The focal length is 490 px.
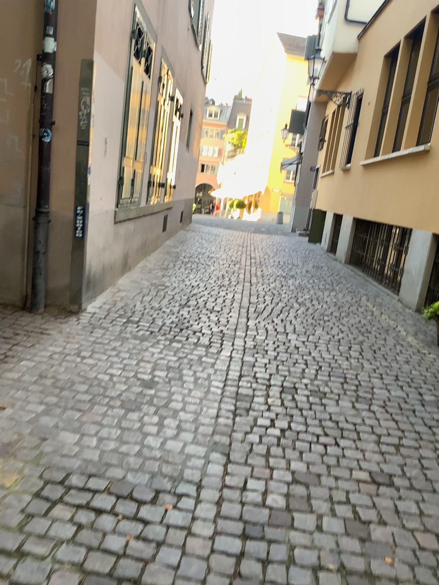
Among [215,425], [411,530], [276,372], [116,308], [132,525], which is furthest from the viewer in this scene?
[116,308]

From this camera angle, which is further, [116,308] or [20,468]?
[116,308]

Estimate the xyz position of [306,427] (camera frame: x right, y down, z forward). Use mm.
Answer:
(490, 790, 2727)

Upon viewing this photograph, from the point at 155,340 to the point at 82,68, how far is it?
228 centimetres

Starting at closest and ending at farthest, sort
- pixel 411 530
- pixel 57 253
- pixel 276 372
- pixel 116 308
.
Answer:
pixel 411 530, pixel 276 372, pixel 57 253, pixel 116 308

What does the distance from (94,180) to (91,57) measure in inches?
38.7

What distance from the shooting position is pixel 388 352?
14.1 ft

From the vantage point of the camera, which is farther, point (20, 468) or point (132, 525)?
point (20, 468)

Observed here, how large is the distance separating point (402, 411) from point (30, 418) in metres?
2.20

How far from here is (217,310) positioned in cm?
495

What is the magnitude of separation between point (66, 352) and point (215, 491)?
167 centimetres

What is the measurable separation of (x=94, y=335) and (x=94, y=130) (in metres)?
1.74

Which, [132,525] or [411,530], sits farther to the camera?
[411,530]

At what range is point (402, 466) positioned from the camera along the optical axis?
2.42 metres

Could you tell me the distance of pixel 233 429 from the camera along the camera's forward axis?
262cm

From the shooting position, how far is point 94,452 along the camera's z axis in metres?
2.23

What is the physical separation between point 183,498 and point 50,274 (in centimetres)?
276

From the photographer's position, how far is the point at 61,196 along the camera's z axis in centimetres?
412

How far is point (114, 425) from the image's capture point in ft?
8.19

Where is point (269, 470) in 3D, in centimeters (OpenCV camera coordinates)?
(24, 86, 228)

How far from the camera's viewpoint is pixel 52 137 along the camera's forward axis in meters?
3.96

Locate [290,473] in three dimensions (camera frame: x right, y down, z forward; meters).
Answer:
(0.33, 0.87, 2.27)

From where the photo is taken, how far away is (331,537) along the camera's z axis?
1.87 meters
